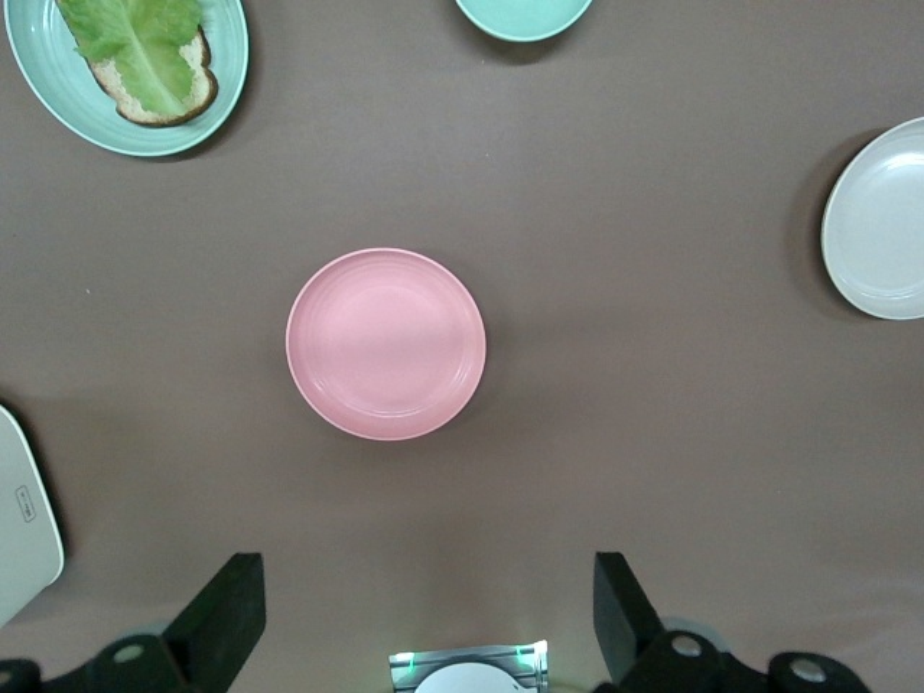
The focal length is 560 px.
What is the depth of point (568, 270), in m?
0.571
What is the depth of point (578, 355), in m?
0.595
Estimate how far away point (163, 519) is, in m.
0.626
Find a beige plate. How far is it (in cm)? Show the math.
Position in the image: (881, 217)
Edge pixels: (872, 140), (872, 315)
Size in the image = 315 - 140 = 175 px
Actual size ~ 17.3 cm
Depth = focal length * actual size / size in the image = 560 * 17.3 / 175 = 55.4 cm
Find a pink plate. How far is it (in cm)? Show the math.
Position in the image: (386, 345)
Edge pixels: (286, 345), (485, 345)
Size in the image = 485 - 286 = 199 px
Actual size ~ 19.9 cm
Depth = focal length * actual size / size in the image = 560 * 19.9 / 199 = 56.0 cm
